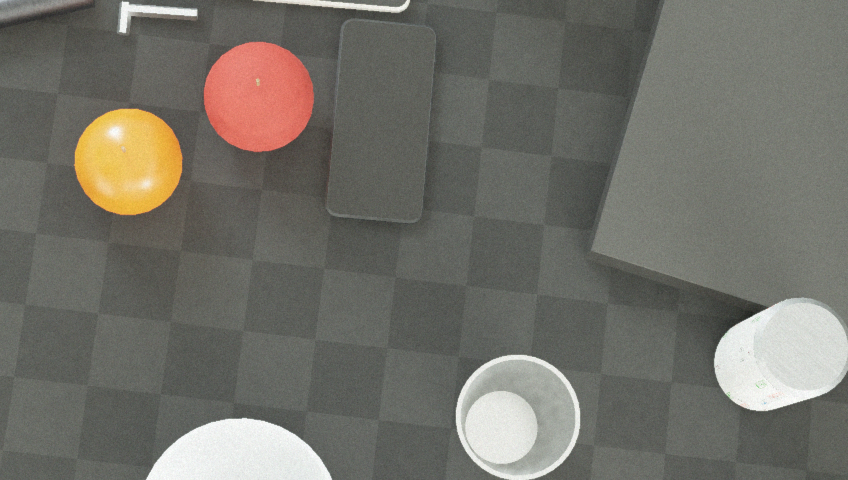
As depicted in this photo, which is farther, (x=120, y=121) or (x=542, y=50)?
(x=542, y=50)

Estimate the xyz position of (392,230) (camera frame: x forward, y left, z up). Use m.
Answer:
(1.304, 0.023, 0.007)

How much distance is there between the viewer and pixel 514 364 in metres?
1.21

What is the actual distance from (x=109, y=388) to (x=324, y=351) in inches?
6.03

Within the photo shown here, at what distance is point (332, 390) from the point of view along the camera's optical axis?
128.2 cm

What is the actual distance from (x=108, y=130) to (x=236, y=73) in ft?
0.31

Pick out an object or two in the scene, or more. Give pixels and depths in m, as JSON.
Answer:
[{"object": "phone", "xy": [381, 121], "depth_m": 1.309}, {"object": "hex key", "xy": [151, 12], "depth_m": 1.311}]

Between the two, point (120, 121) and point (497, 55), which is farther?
point (497, 55)

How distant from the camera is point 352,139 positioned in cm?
130.5

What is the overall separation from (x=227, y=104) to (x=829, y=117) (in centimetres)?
43.2

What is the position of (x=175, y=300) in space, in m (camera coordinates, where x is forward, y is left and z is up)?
(1.285, 0.177, -0.043)

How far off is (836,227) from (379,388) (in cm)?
34.6

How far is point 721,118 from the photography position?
129.9 centimetres

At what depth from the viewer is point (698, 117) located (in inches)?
51.11

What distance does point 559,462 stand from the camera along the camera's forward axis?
1182 millimetres

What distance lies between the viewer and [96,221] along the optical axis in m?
1.29

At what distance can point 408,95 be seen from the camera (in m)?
1.31
